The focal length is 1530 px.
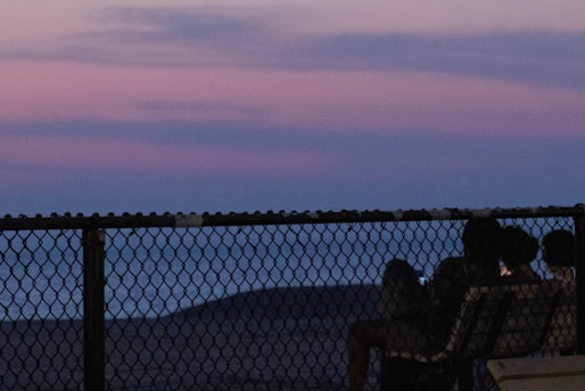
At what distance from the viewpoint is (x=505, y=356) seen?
877 centimetres

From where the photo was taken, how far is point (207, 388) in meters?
13.1

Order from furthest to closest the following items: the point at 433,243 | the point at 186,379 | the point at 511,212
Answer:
the point at 186,379, the point at 433,243, the point at 511,212

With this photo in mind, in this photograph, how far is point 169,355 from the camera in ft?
55.0

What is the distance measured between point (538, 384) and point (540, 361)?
0.38ft

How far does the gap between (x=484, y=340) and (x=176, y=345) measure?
9774mm

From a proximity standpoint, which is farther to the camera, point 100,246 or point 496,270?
point 496,270

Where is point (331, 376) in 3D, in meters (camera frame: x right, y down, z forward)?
(0.36, 1.64, 13.85)

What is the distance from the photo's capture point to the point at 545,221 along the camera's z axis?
9.05 meters

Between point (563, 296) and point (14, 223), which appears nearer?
point (14, 223)

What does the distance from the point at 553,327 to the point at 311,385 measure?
4756mm

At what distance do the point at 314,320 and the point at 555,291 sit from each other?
13989 millimetres

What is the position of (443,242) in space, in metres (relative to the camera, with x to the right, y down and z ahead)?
(0.86, 0.27, 8.68)

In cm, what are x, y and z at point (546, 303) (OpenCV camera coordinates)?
(142, 60, 853)

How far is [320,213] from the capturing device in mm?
7007

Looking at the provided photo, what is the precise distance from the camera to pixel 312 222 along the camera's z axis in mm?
7019

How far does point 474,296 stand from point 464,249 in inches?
48.5

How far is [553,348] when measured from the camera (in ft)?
28.6

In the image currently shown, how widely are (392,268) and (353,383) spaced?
0.89 meters

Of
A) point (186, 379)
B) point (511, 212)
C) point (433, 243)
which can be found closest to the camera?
point (511, 212)

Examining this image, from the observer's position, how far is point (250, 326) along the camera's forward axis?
71.3 feet

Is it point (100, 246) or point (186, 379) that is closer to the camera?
point (100, 246)

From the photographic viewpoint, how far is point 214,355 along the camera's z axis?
16.5m
